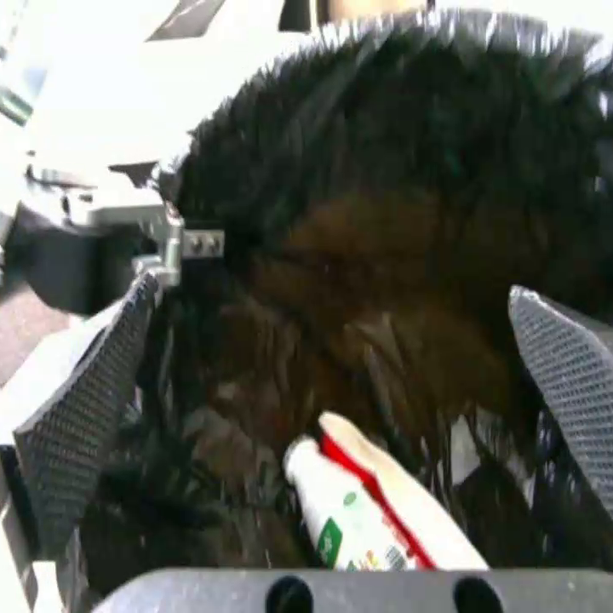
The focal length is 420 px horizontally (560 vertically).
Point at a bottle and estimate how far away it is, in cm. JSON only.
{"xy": [352, 533], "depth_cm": 26.3}
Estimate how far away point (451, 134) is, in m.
0.191
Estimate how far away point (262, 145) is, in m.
0.202
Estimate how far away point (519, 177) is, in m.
0.185
